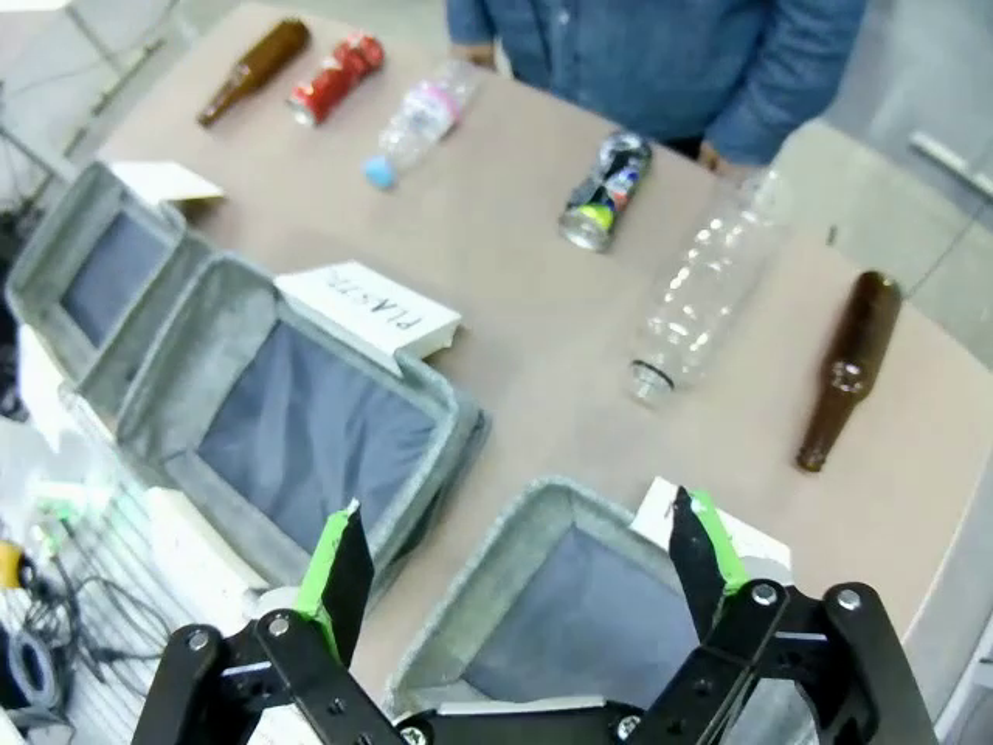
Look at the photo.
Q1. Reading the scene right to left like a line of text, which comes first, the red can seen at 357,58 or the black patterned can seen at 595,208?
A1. the black patterned can

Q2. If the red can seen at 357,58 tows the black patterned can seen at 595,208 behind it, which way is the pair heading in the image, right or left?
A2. left

